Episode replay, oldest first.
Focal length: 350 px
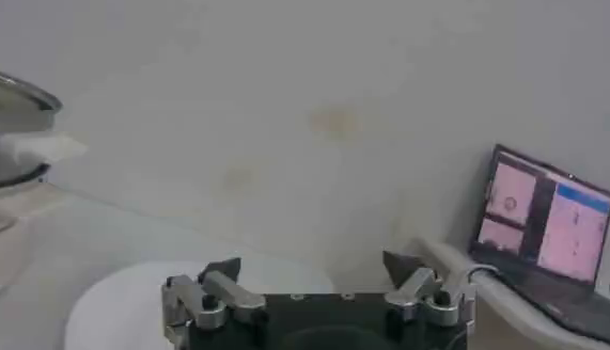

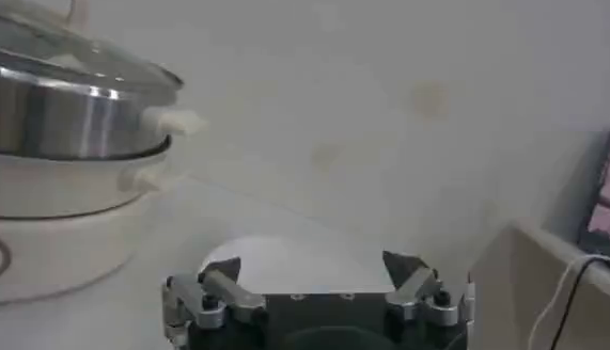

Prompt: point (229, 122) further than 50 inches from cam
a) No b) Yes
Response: a)

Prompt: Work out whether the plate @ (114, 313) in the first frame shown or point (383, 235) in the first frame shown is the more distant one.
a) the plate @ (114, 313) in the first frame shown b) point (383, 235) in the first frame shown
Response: b)

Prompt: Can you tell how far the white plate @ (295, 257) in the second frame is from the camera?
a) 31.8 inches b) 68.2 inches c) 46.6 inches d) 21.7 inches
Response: d)

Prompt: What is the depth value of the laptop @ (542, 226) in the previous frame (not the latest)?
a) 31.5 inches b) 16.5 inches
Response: a)

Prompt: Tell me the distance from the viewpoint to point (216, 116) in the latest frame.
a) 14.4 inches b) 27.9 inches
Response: b)

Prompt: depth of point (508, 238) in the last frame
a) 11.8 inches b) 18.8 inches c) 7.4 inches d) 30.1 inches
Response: d)

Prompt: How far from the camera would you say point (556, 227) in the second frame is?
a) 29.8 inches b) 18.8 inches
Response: a)

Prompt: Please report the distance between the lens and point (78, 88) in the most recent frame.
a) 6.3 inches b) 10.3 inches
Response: b)

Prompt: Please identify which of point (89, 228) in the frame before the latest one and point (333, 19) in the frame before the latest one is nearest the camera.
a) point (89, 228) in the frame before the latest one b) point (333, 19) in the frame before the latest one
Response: a)

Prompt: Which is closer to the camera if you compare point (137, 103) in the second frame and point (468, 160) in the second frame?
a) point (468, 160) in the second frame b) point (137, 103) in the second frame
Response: b)

